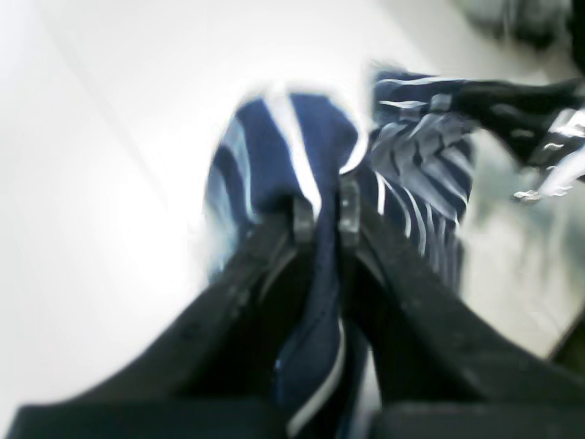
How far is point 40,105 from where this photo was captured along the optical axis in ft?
1.083

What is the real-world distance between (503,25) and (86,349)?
685 mm

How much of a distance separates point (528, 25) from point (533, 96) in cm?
34.5

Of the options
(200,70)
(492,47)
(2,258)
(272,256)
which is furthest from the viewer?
(492,47)

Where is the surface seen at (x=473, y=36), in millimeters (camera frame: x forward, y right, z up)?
(523, 301, 305)

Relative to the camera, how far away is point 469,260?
13.73 inches

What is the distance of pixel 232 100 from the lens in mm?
370

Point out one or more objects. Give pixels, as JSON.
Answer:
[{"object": "t-shirt", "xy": [281, 146]}]

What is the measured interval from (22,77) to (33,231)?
164mm

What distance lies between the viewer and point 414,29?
1.627ft

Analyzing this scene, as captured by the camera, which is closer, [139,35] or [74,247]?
[74,247]

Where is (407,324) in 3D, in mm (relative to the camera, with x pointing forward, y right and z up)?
(60, 22, -20)

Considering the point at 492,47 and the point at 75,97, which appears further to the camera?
the point at 492,47

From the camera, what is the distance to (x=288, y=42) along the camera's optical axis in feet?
1.398

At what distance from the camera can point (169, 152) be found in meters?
0.329

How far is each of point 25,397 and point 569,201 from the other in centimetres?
60.8

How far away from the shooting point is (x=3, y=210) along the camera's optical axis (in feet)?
0.936

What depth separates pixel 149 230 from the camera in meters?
0.295
